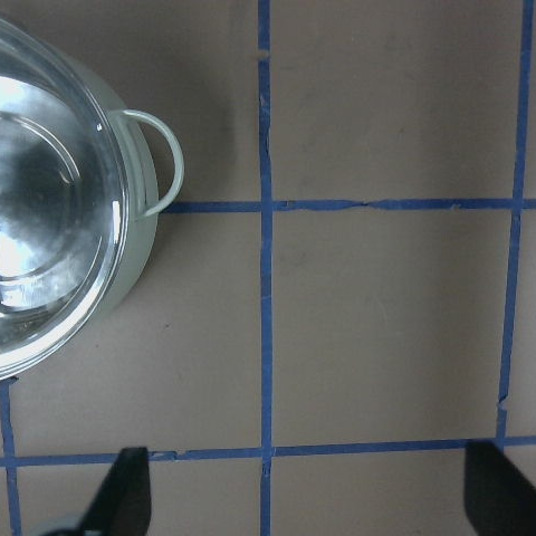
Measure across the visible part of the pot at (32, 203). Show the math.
Actual size ≈ 19.9 cm
Edges: (44, 44), (44, 357)
Size in the image = 357 − 44 = 313 px
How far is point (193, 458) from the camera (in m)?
0.498
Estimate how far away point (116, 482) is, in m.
0.122
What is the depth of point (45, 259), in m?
0.422
